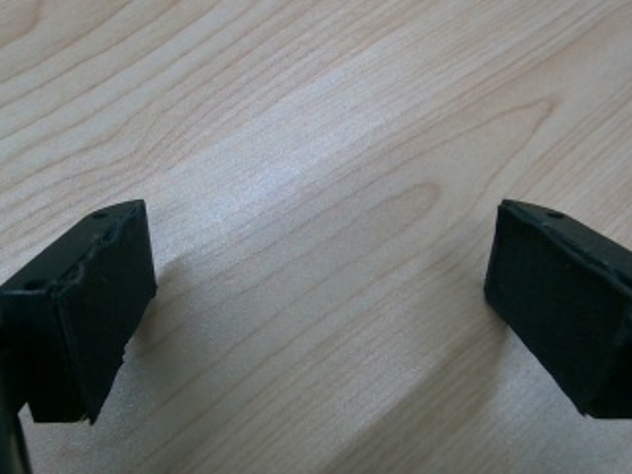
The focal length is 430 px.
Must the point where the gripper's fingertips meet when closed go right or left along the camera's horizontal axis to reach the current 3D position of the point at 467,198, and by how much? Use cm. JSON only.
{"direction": "right", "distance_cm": 3.6}

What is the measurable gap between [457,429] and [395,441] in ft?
0.044

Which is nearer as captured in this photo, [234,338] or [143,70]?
[234,338]

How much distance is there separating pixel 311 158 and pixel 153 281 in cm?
5.2

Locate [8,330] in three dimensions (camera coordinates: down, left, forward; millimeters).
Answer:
(13, 44, 58)

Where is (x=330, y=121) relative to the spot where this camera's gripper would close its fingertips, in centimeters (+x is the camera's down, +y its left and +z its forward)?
(-3.5, 0.0, 1.0)

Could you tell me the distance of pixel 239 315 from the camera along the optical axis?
9.9cm

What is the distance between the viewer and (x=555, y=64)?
136 millimetres

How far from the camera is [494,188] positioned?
0.116m

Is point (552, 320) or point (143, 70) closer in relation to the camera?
point (552, 320)

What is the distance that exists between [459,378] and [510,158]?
6.2cm

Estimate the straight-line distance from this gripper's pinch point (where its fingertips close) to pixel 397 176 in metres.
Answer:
0.026

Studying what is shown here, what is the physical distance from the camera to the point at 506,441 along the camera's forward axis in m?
0.092

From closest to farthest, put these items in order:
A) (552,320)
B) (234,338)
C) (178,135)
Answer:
(552,320) < (234,338) < (178,135)

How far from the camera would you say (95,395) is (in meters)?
0.066

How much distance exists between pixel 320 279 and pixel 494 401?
4.6 cm

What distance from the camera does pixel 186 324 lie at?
0.320 feet

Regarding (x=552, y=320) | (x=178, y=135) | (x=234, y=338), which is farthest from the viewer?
(x=178, y=135)

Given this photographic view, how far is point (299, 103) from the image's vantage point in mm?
124

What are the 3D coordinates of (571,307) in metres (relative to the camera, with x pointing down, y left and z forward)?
(0.011, -0.041, 0.071)

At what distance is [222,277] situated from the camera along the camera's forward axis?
102mm

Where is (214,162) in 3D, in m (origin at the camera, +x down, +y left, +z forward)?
(-0.020, 0.028, 0.115)

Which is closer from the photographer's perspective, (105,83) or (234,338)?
(234,338)

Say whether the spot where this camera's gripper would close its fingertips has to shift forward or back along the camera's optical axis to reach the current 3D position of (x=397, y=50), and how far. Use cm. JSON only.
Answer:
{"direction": "forward", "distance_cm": 2.3}

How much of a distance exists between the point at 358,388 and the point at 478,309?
0.034m

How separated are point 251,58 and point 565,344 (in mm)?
111

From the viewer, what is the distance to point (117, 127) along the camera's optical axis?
0.118 m
